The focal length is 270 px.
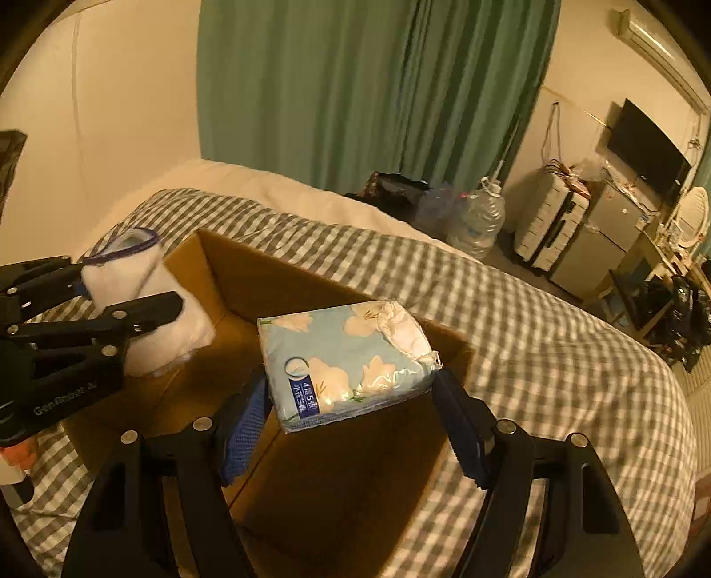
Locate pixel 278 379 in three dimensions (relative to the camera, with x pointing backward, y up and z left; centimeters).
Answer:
(-10.0, -3.1, 2.9)

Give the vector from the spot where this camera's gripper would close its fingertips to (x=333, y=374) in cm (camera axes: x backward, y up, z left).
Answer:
(2.5, 0.7, 0.9)

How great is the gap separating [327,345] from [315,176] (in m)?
1.377

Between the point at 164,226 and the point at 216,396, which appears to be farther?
the point at 164,226

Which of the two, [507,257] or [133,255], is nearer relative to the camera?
[133,255]

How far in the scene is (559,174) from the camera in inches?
47.06

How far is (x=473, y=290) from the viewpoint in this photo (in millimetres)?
303

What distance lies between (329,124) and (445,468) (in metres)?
1.407

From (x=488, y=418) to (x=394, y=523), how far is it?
0.276 feet

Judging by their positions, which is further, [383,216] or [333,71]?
[333,71]

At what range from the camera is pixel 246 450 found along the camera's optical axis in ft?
0.248

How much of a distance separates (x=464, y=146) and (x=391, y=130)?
0.551 m

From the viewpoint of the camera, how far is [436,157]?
1.834 m

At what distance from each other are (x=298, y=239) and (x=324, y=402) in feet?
0.843

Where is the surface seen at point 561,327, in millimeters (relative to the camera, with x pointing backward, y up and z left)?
(-262, -34, -249)

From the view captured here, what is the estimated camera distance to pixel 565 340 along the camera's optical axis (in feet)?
0.806

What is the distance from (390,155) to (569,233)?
4.593 feet

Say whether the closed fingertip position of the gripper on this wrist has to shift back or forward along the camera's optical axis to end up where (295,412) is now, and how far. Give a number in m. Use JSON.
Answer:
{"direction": "back", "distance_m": 0.035}

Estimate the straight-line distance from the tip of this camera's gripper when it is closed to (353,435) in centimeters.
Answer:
11.3

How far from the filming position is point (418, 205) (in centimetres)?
163.8

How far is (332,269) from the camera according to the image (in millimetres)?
298

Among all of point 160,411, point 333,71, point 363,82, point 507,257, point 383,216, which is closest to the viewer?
point 160,411

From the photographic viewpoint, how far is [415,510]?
9.6cm

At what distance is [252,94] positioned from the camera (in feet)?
2.328

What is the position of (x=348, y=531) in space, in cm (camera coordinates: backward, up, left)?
(-15.6, -18.0, 0.5)

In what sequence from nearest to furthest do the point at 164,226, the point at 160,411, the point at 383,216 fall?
the point at 160,411 → the point at 164,226 → the point at 383,216

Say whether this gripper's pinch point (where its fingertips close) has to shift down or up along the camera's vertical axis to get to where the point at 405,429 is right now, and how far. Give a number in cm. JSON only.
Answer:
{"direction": "down", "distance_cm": 6.7}
